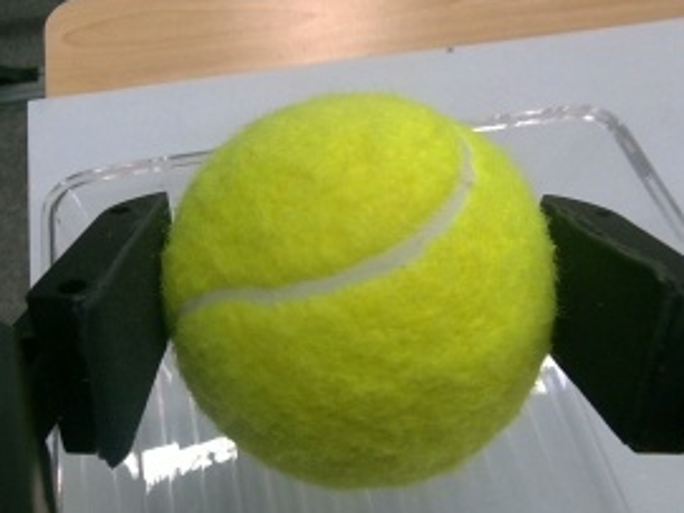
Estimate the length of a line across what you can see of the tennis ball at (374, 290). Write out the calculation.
Physical size: about 6.6 cm
Edge pixels: (165, 290), (554, 290)
Apparent size = 554 - 165 = 389 px
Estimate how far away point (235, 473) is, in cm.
17.4
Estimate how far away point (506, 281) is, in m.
0.083
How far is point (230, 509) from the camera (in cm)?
16.9
